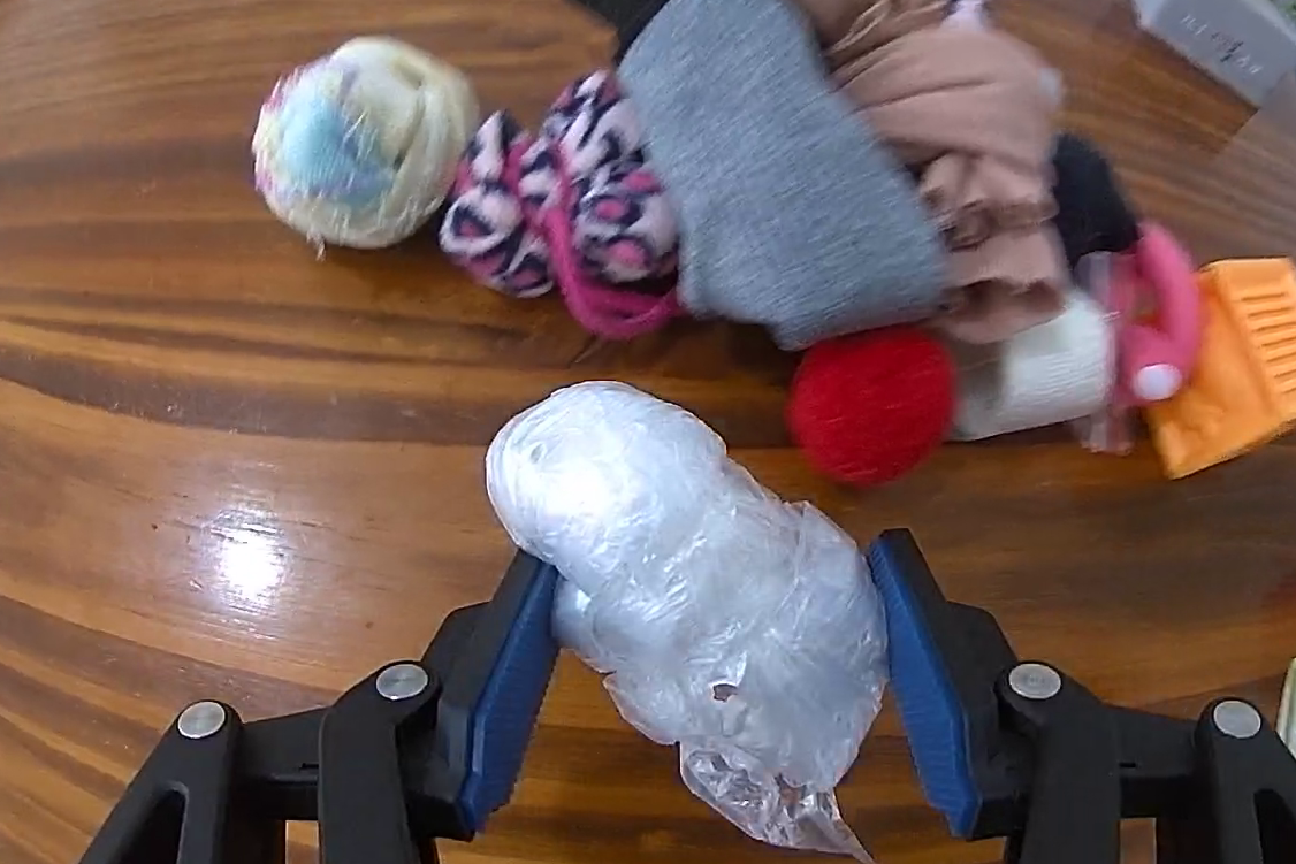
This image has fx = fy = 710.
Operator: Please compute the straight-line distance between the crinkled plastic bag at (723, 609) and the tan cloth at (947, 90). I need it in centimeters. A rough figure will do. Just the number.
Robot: 13
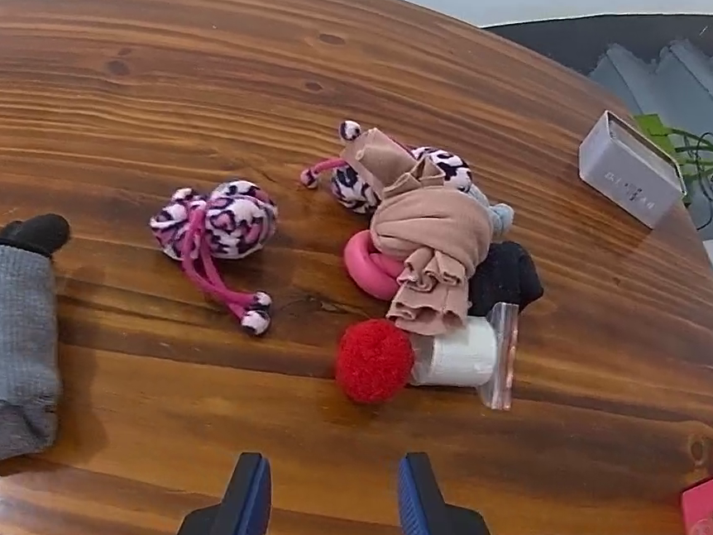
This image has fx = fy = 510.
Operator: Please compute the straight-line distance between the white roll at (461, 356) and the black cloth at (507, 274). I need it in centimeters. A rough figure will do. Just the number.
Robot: 6
